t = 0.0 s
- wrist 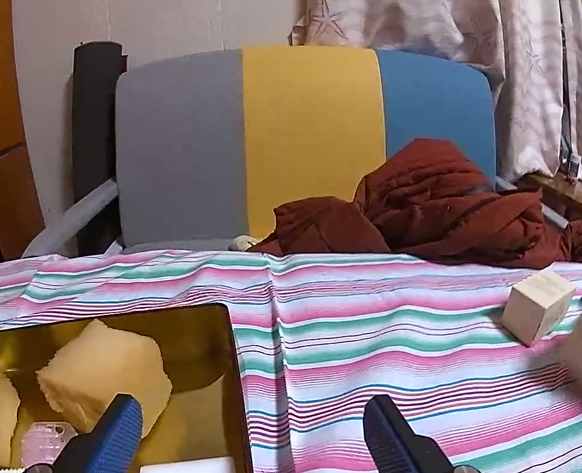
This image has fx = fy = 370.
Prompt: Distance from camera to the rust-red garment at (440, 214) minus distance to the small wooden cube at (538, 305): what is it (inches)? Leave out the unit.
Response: 6.2

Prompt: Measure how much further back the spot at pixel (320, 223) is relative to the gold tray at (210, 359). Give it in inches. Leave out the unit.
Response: 11.6

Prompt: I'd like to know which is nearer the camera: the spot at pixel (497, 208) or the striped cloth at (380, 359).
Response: striped cloth at (380, 359)

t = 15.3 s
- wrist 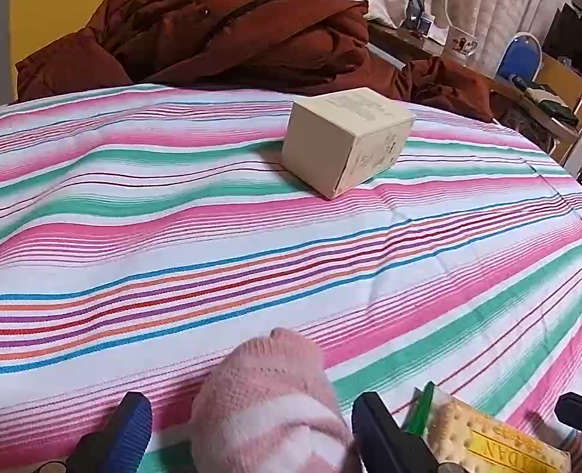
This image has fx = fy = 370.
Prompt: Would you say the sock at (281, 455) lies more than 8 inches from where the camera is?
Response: No.

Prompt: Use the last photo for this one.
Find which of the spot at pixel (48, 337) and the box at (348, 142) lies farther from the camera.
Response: box at (348, 142)

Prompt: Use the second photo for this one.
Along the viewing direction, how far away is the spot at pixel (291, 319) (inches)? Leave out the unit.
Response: 6.5

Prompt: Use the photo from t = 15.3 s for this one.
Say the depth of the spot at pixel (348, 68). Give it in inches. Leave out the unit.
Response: 14.5

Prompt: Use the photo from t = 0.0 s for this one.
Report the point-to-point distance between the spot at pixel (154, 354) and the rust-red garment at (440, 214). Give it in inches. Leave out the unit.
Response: 15.8

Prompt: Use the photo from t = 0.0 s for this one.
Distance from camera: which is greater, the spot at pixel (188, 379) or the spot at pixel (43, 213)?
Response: spot at pixel (43, 213)

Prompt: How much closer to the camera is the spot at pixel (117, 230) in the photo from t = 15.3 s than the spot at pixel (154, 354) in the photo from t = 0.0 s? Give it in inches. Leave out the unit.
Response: 2.2

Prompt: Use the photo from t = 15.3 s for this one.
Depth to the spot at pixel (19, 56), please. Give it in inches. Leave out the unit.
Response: 22.5

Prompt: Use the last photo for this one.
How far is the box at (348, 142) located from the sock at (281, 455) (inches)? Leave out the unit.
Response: 7.1

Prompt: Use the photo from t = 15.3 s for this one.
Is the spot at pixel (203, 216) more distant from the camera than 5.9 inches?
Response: Yes.

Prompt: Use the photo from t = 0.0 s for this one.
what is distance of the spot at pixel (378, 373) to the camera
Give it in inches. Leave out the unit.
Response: 11.0

